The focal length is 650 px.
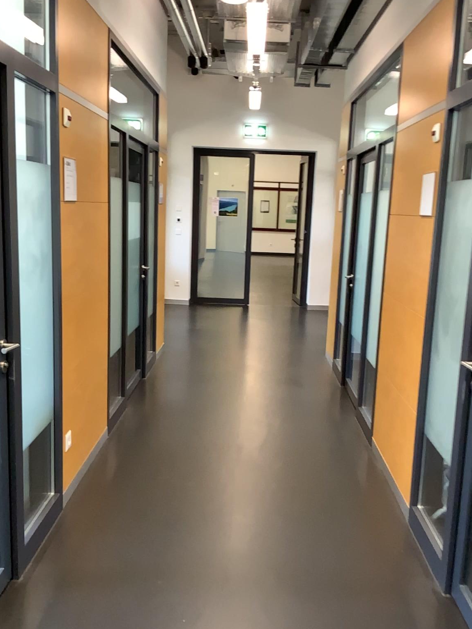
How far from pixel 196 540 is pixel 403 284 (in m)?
1.75

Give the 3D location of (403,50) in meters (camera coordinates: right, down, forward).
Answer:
(0.94, -1.49, 3.67)

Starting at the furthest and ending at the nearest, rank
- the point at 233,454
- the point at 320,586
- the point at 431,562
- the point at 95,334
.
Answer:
the point at 233,454, the point at 95,334, the point at 431,562, the point at 320,586

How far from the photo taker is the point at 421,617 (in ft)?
8.36

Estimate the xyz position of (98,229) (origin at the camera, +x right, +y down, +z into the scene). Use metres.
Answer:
(-0.79, -0.49, 3.78)

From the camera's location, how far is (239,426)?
4.65 metres

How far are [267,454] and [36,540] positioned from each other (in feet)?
5.34

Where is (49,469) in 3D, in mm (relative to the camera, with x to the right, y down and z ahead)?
(-966, 803, 3409)

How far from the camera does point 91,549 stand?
3.00 meters

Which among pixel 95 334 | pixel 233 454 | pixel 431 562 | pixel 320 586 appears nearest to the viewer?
pixel 320 586

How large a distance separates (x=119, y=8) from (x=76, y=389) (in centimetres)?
258

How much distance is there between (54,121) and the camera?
10.6ft

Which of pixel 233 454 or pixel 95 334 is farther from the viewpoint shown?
pixel 233 454

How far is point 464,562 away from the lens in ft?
8.80

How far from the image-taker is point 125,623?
8.13ft

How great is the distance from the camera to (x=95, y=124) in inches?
141

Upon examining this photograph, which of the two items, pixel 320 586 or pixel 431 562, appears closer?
pixel 320 586

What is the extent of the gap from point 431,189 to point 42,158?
77.1 inches

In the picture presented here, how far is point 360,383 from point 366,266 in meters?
0.89

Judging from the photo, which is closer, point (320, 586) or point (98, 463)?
point (320, 586)

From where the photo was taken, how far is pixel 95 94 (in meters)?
3.53

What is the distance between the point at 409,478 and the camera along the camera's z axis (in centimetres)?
342

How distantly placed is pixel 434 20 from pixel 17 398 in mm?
2728
